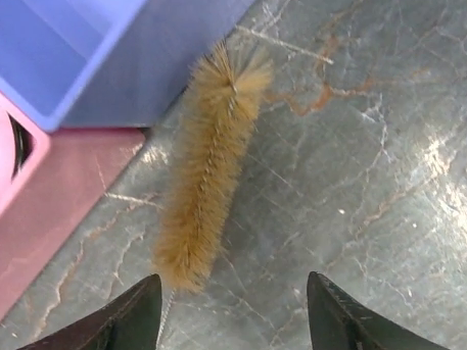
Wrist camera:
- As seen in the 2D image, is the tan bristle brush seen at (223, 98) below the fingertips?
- no
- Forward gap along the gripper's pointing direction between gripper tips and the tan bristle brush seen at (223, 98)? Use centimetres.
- about 4.0 cm
